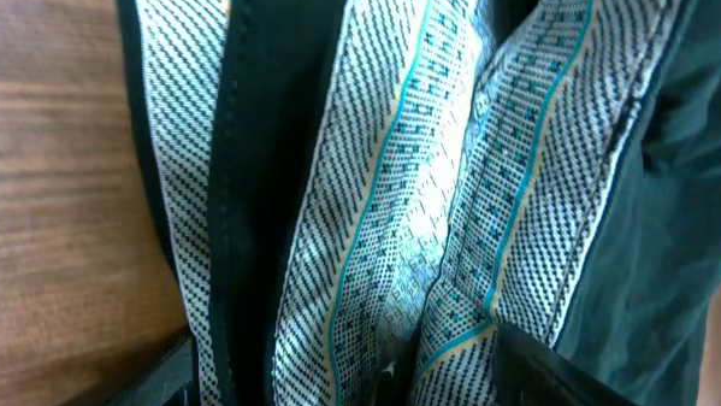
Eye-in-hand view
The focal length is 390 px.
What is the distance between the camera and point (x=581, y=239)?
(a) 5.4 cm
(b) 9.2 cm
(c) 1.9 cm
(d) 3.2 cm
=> (b) 9.2 cm
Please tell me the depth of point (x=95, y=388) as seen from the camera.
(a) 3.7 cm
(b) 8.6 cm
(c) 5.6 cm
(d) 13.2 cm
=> (b) 8.6 cm
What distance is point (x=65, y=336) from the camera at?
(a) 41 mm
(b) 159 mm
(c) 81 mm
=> (c) 81 mm
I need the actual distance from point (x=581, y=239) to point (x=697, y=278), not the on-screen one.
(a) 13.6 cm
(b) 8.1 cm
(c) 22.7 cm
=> (c) 22.7 cm
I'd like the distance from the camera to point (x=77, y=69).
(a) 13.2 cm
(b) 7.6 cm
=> (b) 7.6 cm
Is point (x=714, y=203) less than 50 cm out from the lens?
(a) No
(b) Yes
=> (b) Yes
